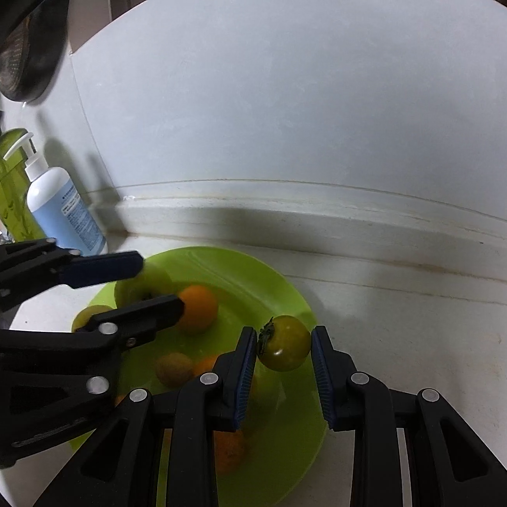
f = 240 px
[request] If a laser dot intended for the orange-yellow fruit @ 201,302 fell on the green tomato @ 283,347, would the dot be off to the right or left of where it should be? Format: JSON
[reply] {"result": "right"}
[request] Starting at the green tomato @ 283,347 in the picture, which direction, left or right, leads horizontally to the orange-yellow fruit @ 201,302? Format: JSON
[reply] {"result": "left"}
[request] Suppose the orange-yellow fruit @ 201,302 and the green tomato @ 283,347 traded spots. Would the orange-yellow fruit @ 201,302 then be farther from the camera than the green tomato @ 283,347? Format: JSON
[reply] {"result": "no"}
